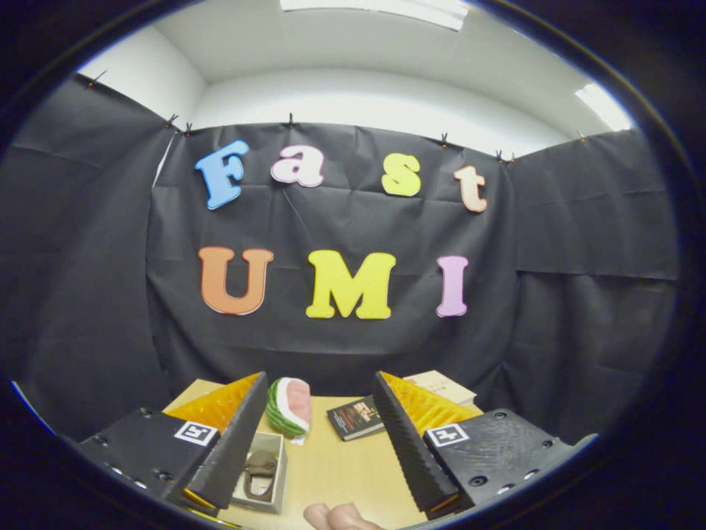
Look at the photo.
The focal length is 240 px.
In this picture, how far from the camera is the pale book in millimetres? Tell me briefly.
Roughly 700 mm.
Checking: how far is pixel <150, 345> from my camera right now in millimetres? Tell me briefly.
Depth: 752 mm.
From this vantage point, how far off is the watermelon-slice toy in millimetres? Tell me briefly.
About 549 mm.
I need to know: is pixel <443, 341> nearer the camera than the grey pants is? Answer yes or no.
I can't tell, because I don't see any grey pants.
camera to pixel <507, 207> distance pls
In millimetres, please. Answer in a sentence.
It's about 1085 mm away.
